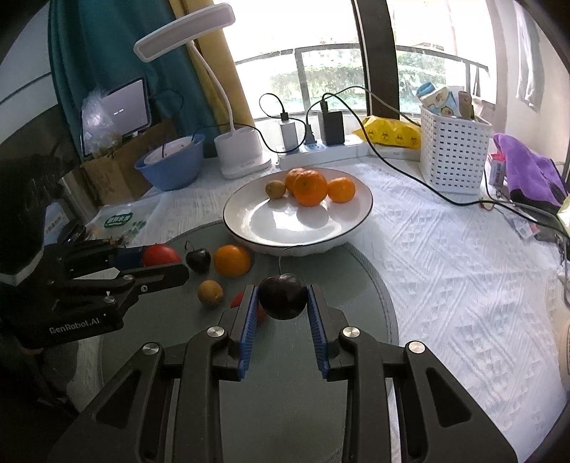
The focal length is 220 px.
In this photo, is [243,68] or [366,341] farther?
[243,68]

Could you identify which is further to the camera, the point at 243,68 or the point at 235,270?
the point at 243,68

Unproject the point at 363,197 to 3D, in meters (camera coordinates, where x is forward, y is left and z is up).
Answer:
(0.248, -0.098, 0.043)

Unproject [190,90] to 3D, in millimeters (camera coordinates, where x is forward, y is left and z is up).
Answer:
(395, 209, 327)

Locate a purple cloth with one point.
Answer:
(527, 171)

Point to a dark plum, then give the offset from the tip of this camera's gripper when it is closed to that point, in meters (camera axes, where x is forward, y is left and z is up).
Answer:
[283, 297], offset (-0.020, 0.000, 0.003)

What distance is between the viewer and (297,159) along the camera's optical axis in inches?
15.20

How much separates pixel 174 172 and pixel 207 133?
0.159 meters

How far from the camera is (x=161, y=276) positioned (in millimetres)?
133

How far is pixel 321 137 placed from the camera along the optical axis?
40.4 centimetres

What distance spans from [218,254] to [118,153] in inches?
14.82

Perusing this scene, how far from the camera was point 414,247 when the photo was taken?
200 millimetres

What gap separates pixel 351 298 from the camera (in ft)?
0.573

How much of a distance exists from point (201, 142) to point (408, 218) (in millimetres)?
381

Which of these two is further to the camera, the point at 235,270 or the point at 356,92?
the point at 356,92

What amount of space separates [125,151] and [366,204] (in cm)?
48.5

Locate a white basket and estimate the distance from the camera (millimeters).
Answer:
(452, 153), 216 millimeters

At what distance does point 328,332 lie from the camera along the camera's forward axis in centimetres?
7.7

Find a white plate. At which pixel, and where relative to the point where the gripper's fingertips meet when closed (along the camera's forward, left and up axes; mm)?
[285,224], offset (129, -4, 46)

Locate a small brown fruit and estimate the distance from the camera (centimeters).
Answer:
[275,188], 29.6 centimeters

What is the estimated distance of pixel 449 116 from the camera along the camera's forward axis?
201 millimetres

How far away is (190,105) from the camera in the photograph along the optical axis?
0.432 m
